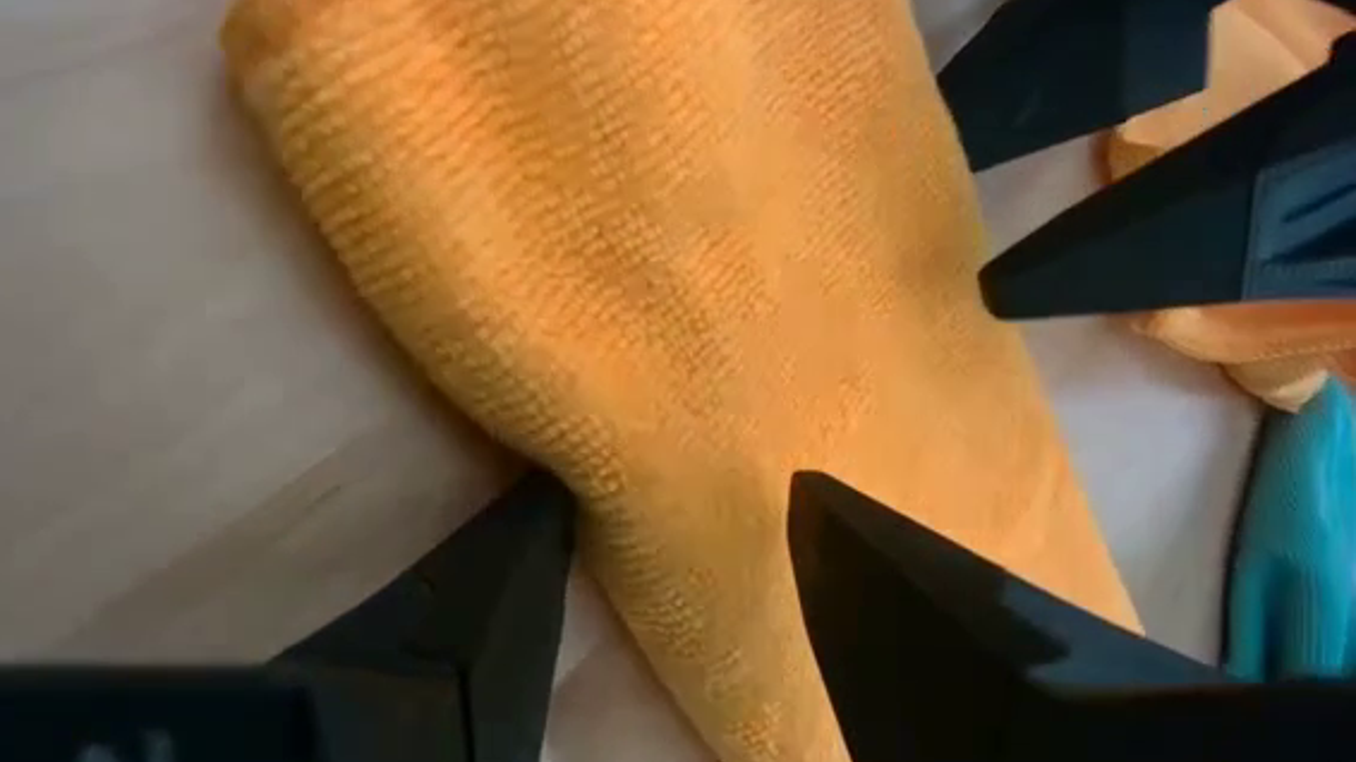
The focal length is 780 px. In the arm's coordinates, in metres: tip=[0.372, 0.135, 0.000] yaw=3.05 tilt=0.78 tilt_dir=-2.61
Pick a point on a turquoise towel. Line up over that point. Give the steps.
Turquoise towel: pixel (1294, 557)
Going straight down, the gripper lands at: (665, 518)
Gap right in the picture ≈ 0.296 m
Gap up in the picture ≈ -0.032 m
Picture right, in the arm's axes = (cos(yaw), sin(yaw)) = (cos(3.05), sin(3.05)) = (-0.996, 0.091)
Picture up, in the arm's axes = (-sin(yaw), cos(yaw)) = (-0.091, -0.996)
Move = gap right × picture right + gap up × picture up = 0.296 × (-0.996, 0.091) + (-0.032) × (-0.091, -0.996) = (-0.292, 0.059) m
Target = tip + move = (0.372, 0.135) + (-0.292, 0.059) = (0.080, 0.194) m
Length of the move = √((-0.292)² + 0.059²) = 0.298 m
Already lined up (within 0.02 m)? 0.298 ≥ 0.02, so no
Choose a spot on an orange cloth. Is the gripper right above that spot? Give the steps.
Orange cloth: pixel (1278, 341)
Going straight down, the gripper lands at: (665, 518)
Gap right in the picture ≈ 0.227 m
Gap up in the picture ≈ 0.040 m
Picture right, in the arm's axes = (cos(yaw), sin(yaw)) = (cos(3.05), sin(3.05)) = (-0.996, 0.091)
Picture up, in the arm's axes = (-sin(yaw), cos(yaw)) = (-0.091, -0.996)
Move = gap right × picture right + gap up × picture up = 0.227 × (-0.996, 0.091) + 0.040 × (-0.091, -0.996) = (-0.230, -0.019) m
Target = tip + move = (0.372, 0.135) + (-0.230, -0.019) = (0.142, 0.116) m
Length of the move = √((-0.230)² + (-0.019)²) = 0.231 m
Lined up (within 0.02 m)? 0.231 ≥ 0.02, so no
